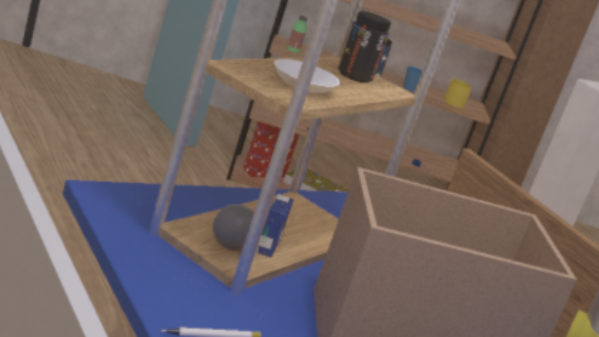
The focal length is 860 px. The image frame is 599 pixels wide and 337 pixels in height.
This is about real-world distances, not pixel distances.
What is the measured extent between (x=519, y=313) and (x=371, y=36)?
51.2 cm

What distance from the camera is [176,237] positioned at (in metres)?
1.372

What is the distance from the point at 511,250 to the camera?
4.442 feet

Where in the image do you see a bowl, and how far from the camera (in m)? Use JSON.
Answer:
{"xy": [318, 76], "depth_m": 1.349}

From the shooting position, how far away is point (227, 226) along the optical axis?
4.414ft

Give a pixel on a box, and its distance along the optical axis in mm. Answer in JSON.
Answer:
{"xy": [274, 226], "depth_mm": 1380}

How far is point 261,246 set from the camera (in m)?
1.395

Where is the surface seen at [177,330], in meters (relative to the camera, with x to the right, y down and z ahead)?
(-0.159, 0.213, 1.162)

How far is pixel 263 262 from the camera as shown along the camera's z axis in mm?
1381

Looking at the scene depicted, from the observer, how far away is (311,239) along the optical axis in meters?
1.503

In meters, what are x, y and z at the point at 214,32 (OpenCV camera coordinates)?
(-0.123, -0.199, 1.263)

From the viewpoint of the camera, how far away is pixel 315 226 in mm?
1555

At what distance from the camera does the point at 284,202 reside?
1413mm
